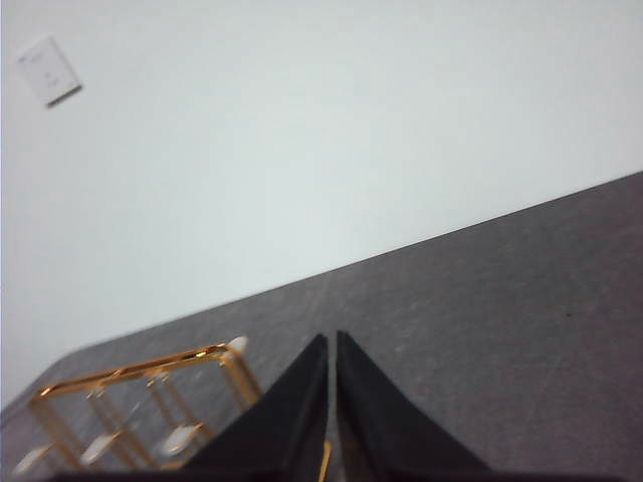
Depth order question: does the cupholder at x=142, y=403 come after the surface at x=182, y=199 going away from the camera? no
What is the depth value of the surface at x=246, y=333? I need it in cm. 75.3 cm
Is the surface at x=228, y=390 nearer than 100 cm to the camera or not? yes
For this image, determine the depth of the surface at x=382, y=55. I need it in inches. 27.5 in
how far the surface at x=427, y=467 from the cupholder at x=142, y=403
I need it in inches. 28.2 in
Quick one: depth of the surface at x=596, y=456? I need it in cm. 32.8 cm
